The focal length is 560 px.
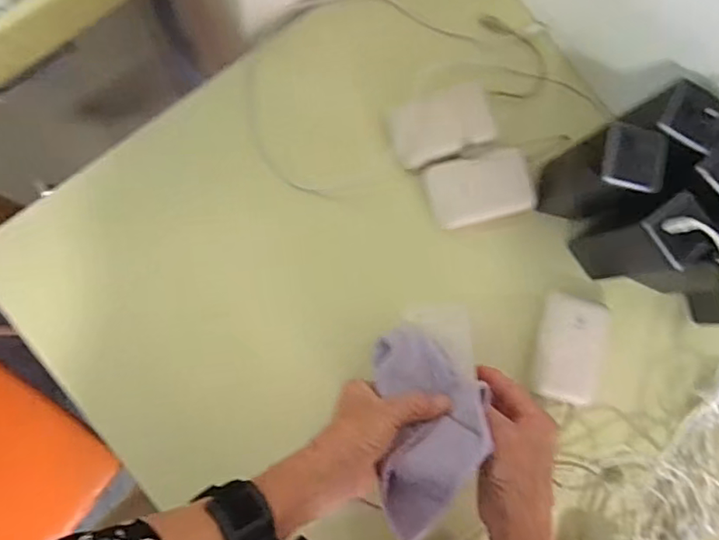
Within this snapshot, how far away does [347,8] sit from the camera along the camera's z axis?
0.555 meters

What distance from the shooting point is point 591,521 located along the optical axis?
0.547 metres

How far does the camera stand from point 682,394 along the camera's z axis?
576mm

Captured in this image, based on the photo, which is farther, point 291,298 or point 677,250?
point 291,298

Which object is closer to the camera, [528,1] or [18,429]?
[528,1]

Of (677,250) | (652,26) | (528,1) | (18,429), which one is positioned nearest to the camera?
(677,250)

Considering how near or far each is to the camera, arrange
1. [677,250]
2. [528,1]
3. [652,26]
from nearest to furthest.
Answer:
1. [677,250]
2. [652,26]
3. [528,1]

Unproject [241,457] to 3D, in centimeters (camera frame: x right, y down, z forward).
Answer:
(-11.4, 17.9, 53.3)

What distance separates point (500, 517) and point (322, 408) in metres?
0.198

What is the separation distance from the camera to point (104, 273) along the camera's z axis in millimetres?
514

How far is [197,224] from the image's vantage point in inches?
21.15

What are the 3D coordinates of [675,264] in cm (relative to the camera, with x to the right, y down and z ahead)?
(25.1, -0.4, 45.2)

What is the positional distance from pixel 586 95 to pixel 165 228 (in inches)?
17.62

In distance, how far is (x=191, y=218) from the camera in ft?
1.757

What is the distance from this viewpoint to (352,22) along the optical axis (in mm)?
554

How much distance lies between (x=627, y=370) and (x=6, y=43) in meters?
0.659

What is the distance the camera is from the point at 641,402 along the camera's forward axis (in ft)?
1.892

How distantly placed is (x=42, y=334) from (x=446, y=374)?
0.363 metres

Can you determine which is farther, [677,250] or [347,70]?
[347,70]

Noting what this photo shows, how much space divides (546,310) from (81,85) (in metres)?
0.662

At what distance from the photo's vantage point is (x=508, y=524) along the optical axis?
15.85 inches

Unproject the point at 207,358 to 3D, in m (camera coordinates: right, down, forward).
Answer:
(-0.149, 0.086, 0.541)

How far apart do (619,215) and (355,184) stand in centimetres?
26.4
